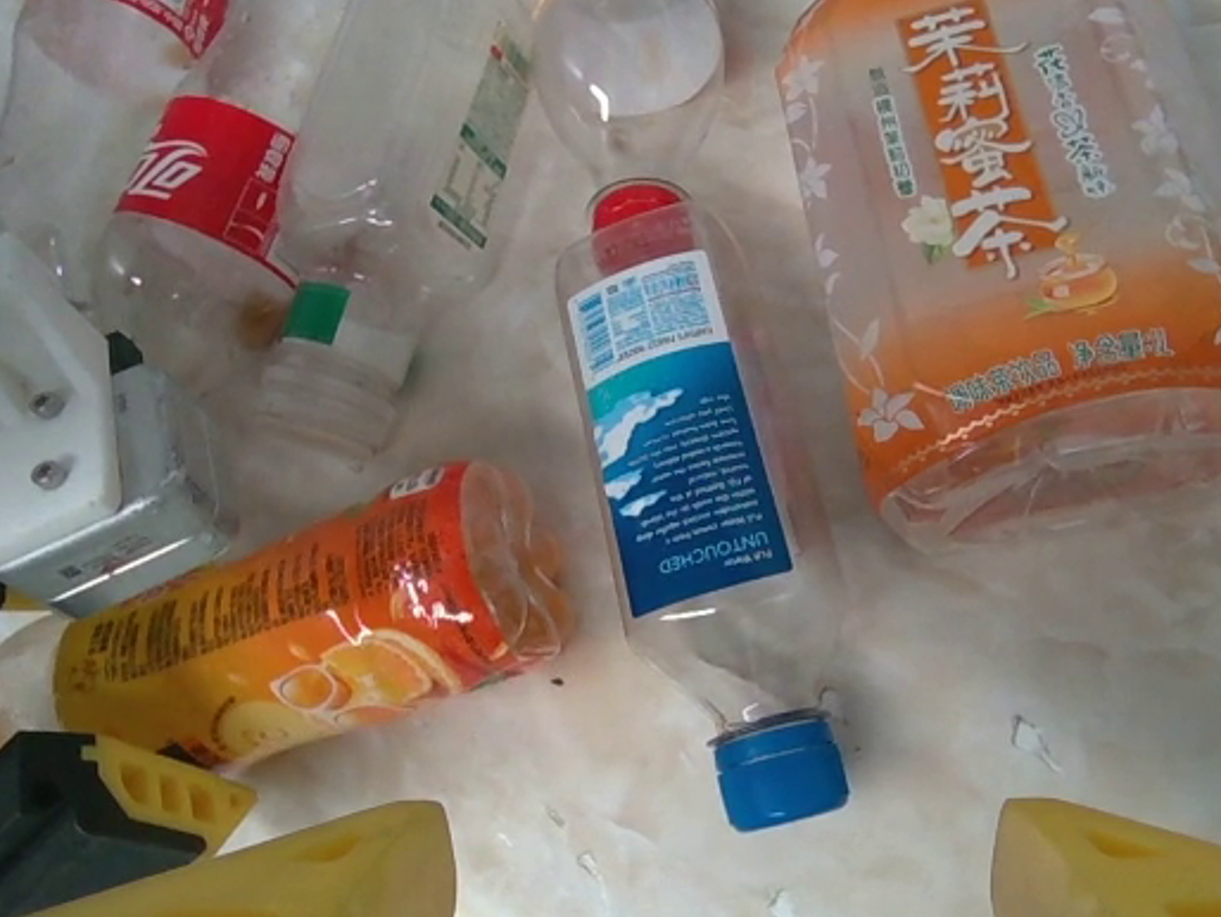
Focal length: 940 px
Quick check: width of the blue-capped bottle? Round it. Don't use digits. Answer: five centimetres
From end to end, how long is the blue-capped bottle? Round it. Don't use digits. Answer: eighteen centimetres
